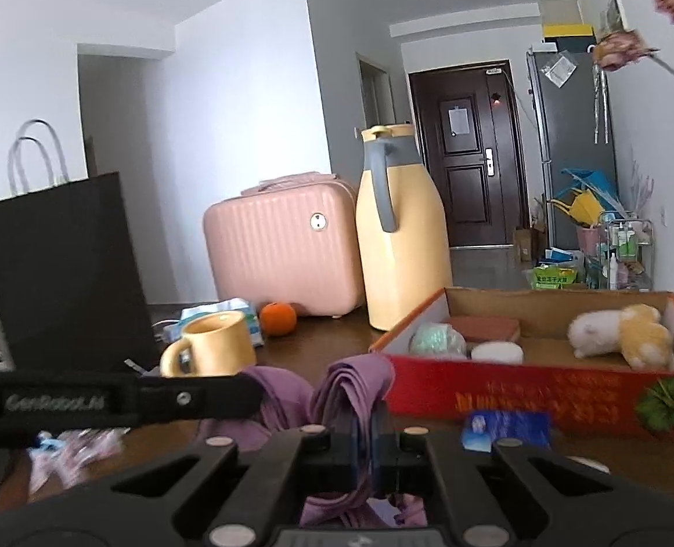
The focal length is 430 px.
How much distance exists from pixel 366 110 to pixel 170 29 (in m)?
1.949

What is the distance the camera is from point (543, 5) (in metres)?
2.938

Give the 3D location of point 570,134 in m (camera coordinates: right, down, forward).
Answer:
(1.631, -1.022, 2.637)

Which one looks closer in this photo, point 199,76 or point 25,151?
point 25,151

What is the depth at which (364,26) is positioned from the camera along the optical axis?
12.022ft

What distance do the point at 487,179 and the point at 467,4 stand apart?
1984mm

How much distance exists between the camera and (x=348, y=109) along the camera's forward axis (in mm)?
3290

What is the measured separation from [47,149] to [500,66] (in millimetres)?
4378

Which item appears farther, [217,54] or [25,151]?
[217,54]

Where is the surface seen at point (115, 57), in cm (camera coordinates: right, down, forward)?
(-227.3, -223.4, 359.6)

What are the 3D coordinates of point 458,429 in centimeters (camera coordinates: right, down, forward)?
(11.4, 14.6, 37.6)

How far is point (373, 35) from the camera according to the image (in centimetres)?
384.1

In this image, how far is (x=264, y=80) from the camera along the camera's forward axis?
9.853 ft

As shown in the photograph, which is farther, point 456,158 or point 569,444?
point 456,158

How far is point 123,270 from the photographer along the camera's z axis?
2.063 ft

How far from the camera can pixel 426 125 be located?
4748 millimetres

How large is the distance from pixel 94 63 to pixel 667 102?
4.827 metres

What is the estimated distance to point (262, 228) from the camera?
0.757m

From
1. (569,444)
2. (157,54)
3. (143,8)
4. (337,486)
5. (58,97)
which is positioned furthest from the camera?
(157,54)

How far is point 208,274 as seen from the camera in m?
3.723

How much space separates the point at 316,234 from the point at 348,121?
2.808 m

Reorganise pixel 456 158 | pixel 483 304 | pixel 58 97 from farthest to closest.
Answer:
1. pixel 456 158
2. pixel 58 97
3. pixel 483 304

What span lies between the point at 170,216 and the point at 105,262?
340.1cm
